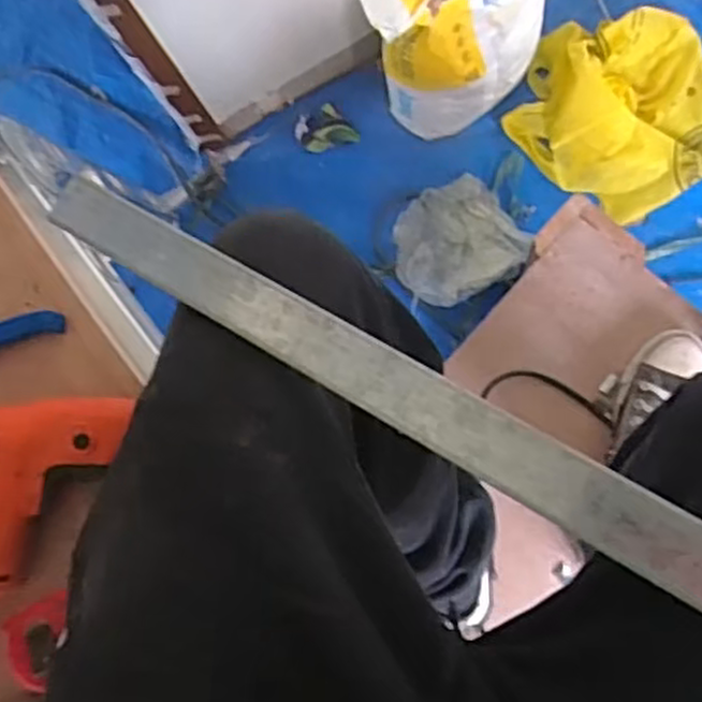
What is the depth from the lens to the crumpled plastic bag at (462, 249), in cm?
156.3
